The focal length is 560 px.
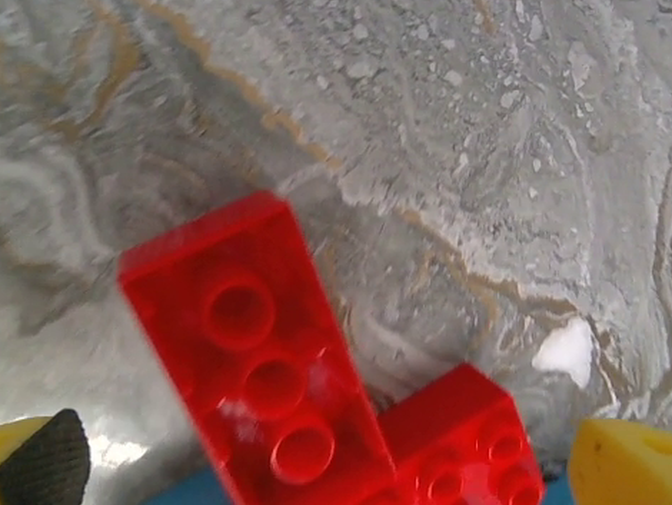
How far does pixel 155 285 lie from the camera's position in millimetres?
93

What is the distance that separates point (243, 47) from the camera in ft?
0.361

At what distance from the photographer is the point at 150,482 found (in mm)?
125

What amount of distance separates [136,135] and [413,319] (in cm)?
7.6

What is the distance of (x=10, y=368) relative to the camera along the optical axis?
0.359ft

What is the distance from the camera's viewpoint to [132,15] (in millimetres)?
102

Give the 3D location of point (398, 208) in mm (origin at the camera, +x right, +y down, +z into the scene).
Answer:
(14, -10, 130)

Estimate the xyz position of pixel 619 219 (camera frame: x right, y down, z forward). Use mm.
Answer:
(76, -9, 153)

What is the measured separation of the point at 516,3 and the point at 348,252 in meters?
0.069

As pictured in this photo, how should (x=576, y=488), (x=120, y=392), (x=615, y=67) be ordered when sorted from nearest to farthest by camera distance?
(x=576, y=488) → (x=120, y=392) → (x=615, y=67)

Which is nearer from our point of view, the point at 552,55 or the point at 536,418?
the point at 552,55

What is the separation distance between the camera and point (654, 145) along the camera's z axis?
151 millimetres

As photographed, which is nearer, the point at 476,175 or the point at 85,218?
the point at 85,218

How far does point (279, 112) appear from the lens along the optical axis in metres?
0.115

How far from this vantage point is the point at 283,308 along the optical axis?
103 millimetres

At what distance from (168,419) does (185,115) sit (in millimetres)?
66

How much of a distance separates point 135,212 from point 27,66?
3.3 centimetres

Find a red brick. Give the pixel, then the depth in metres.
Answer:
(265, 379), 0.106 metres
